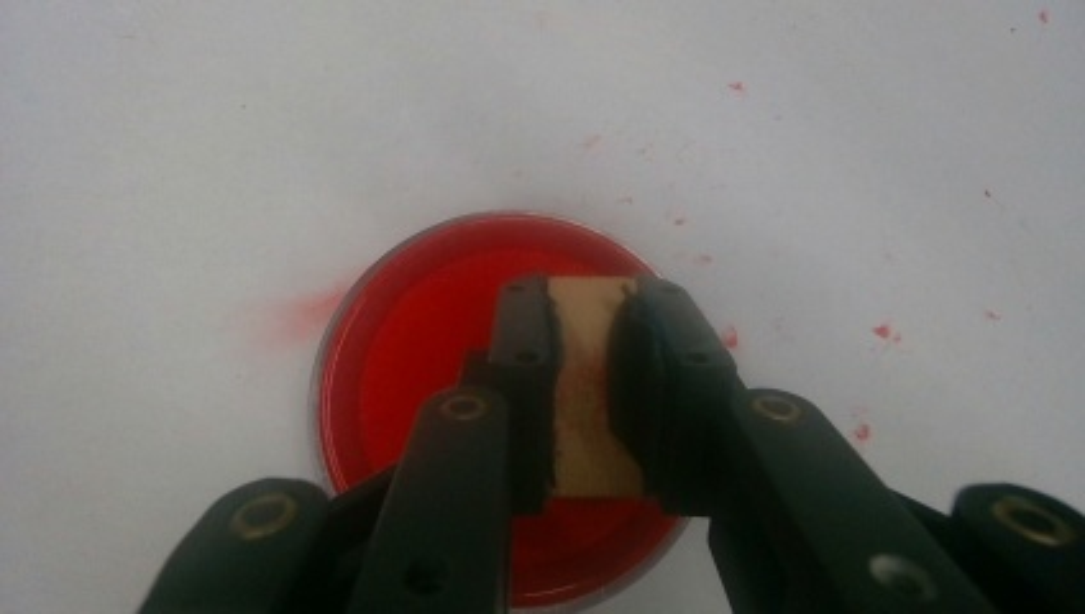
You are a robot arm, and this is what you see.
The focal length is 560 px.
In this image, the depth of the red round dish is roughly 11.1 centimetres.
